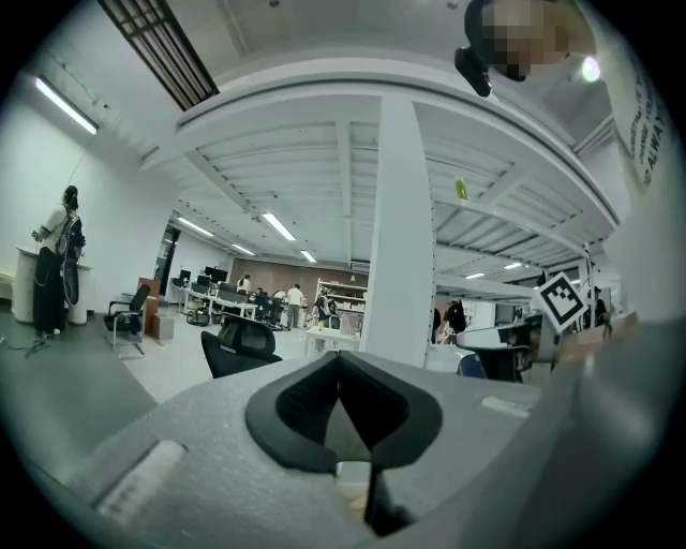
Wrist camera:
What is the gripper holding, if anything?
The gripper isn't holding anything that can be seen.
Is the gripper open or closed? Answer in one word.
Closed
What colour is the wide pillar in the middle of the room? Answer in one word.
White
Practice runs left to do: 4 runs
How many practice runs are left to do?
4 runs
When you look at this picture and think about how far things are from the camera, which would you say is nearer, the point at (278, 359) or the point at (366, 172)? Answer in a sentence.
Of the point at (278, 359) and the point at (366, 172), the shallower in depth is the point at (278, 359).
